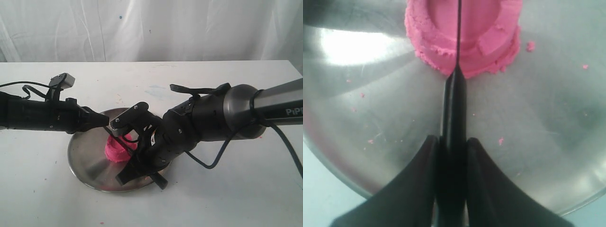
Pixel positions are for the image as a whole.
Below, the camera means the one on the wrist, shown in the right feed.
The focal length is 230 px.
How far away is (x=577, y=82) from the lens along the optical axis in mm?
154

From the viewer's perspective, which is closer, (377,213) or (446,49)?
(377,213)

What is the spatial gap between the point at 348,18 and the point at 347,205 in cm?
12.3

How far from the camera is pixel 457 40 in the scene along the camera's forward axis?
0.125 meters

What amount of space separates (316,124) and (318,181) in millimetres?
36

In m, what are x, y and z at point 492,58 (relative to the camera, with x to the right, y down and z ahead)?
(0.023, -0.026, 0.138)

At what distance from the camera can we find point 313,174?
15.0cm

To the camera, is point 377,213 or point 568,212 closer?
point 377,213

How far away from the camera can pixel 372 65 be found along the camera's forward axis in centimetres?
15.6

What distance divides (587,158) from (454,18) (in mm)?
117

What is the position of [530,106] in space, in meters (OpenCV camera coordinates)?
(0.050, 0.002, 0.153)

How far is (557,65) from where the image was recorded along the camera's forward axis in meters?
0.155

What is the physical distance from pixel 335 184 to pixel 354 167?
0.70 inches

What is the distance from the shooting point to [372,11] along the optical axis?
6.36 inches

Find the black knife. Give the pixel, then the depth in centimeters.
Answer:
(454, 102), 12.5 centimeters

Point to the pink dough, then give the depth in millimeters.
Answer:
(482, 35), 124 millimeters

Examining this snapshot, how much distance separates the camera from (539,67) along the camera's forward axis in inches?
6.12

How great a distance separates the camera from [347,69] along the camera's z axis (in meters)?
0.156

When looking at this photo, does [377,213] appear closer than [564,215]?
Yes

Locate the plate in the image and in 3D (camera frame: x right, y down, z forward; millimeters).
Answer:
[548,141], at (60, 25, 150)
